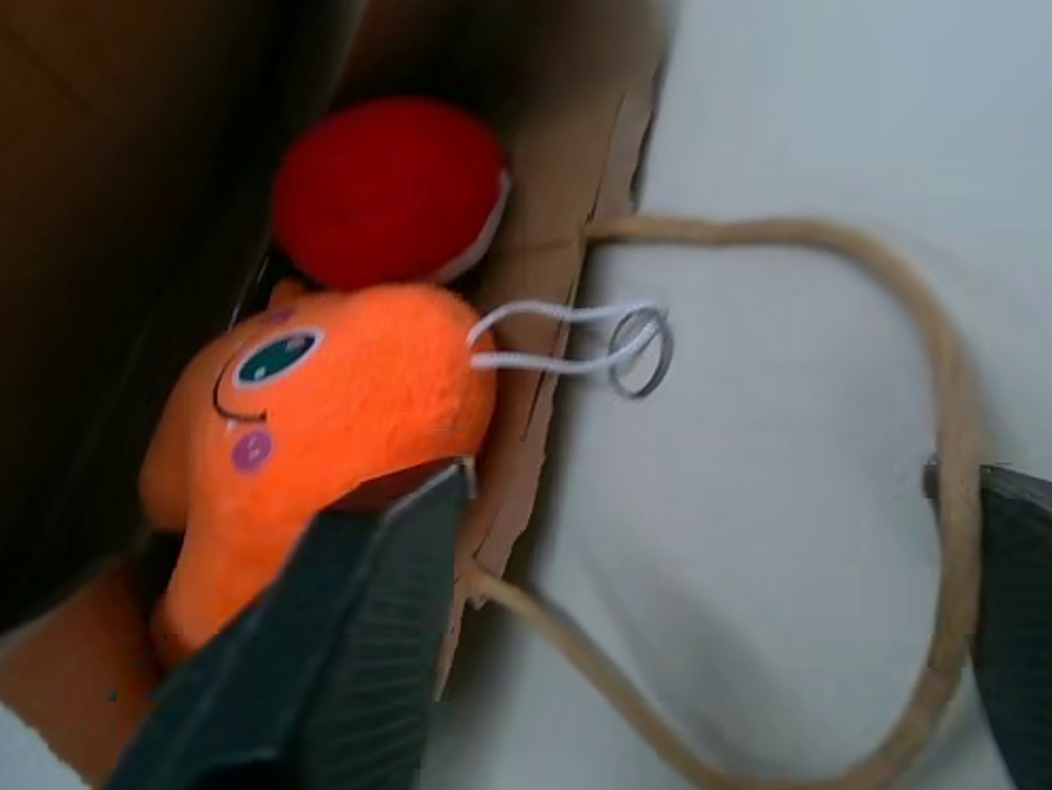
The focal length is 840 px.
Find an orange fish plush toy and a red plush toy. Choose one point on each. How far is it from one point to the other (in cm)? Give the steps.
Orange fish plush toy: at (320, 410), depth ≈ 16.1 cm
Red plush toy: at (387, 189), depth ≈ 18.3 cm
Gap across the image ≈ 4.9 cm
Depth gap = 18.3 - 16.1 = 2.2 cm
Distance = sqrt(gap across the image^2 + depth gap^2) = sqrt(4.9^2 + 2.2^2) = 5.4 cm
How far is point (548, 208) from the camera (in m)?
0.199
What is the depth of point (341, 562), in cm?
6.9
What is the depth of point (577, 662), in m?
0.148
